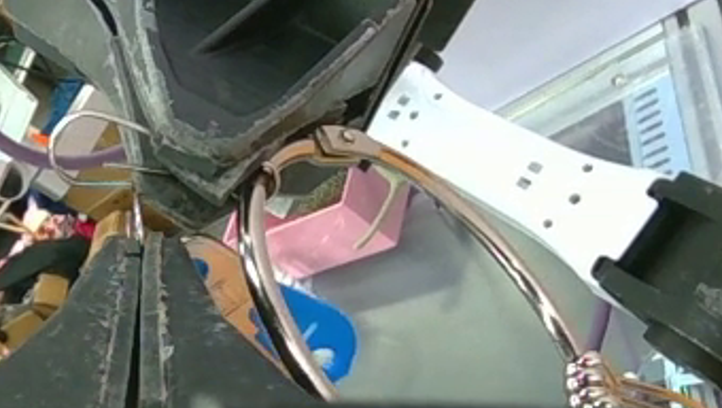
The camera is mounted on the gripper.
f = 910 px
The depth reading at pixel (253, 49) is 0.184 m.
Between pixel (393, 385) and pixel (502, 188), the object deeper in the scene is pixel (393, 385).
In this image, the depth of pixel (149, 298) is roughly 0.109 m.
